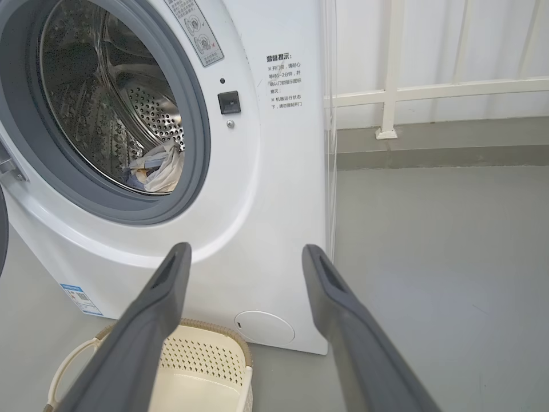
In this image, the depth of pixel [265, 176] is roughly 31.0 cm.
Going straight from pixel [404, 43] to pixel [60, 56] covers 93.1 cm.
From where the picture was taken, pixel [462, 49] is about 87.8 cm away.
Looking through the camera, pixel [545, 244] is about 66.1 cm away.
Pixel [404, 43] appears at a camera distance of 90.1 cm.
